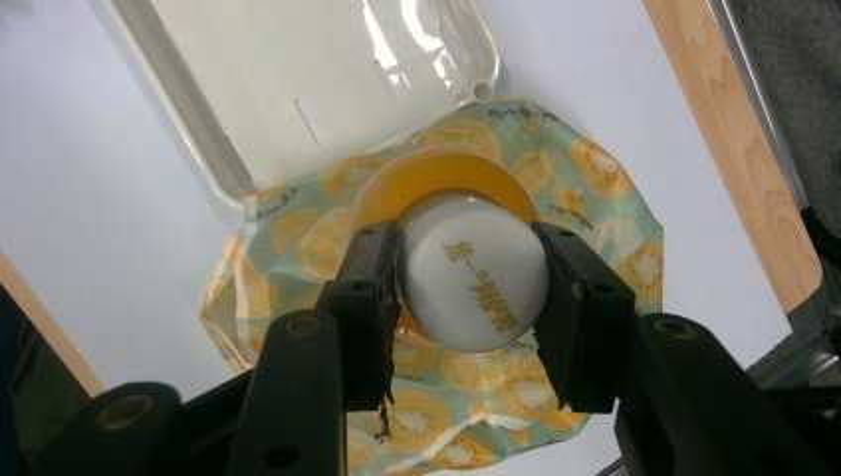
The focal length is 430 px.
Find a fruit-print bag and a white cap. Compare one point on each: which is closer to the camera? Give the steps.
Fruit-print bag: pixel (475, 411), depth ≈ 26.9 cm
White cap: pixel (475, 272), depth ≈ 9.1 cm
Comparison: 9.1 < 26.9
Closer to the camera: white cap
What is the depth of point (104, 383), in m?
0.30
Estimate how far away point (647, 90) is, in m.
0.35
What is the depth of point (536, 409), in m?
0.27
